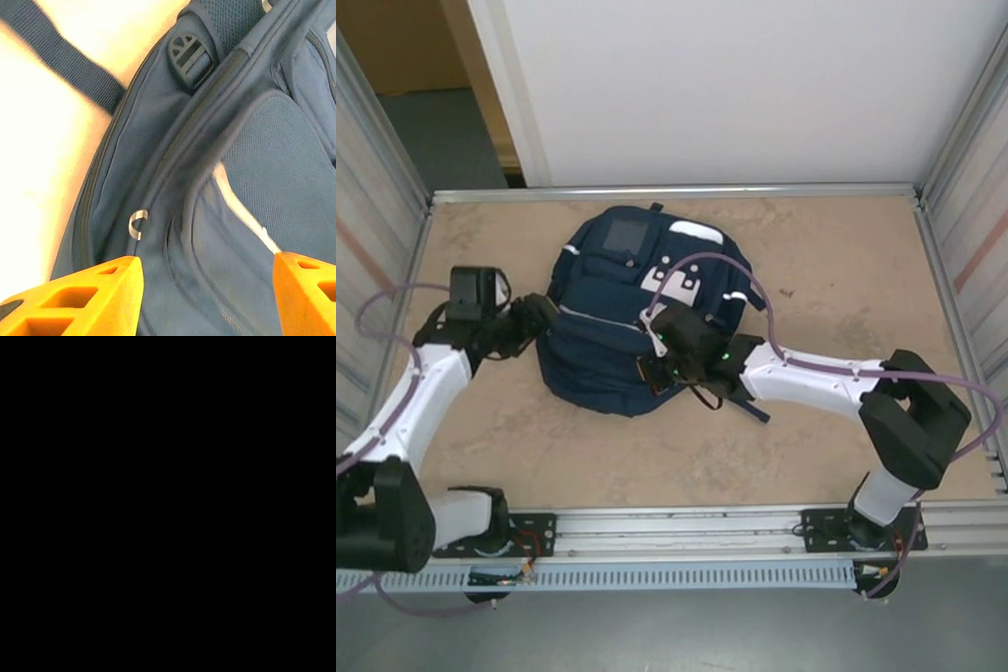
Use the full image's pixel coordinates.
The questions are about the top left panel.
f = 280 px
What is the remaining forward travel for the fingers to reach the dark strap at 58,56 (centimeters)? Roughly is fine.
about 12cm
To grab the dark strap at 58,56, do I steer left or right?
left
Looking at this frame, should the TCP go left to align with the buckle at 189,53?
yep
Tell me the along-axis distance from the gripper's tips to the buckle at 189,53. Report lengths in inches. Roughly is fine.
about 5in
